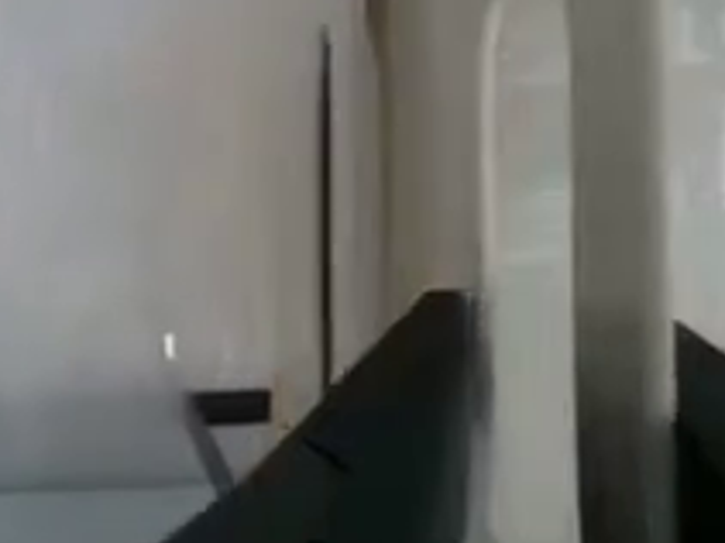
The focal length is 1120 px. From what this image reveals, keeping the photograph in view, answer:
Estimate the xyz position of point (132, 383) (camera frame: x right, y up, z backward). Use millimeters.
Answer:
(-71, -34, -361)

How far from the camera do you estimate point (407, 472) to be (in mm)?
71

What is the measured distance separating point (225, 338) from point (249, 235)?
0.111 feet

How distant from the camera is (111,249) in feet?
1.16

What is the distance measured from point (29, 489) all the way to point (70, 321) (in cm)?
5.3

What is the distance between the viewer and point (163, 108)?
35.2 centimetres

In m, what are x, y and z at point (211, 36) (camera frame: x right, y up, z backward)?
(-0.047, 0.075, -0.353)

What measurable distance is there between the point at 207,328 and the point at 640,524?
290 millimetres

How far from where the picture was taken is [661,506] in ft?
0.27

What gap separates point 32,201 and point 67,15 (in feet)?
0.19

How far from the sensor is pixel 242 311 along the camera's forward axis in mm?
368

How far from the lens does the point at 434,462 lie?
0.07m

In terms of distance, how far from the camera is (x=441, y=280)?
12.1 centimetres

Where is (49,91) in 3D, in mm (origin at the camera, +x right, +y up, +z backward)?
(-94, 55, -342)

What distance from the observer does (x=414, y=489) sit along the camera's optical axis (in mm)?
69

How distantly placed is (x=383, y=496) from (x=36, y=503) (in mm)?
298

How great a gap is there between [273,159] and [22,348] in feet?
0.31

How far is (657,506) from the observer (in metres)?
0.08
